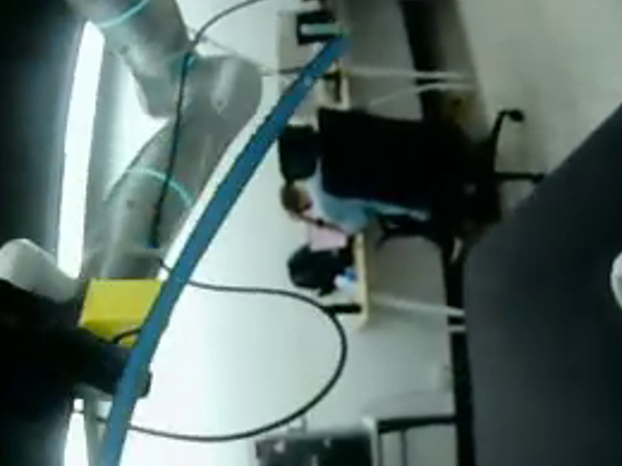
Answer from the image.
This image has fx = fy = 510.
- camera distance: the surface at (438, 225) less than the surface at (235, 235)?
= Yep.
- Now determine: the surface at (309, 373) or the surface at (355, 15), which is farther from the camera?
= surface at (355, 15)
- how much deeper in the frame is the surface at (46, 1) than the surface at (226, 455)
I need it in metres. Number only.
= 0.69
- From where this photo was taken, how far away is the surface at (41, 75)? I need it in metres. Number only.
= 3.34
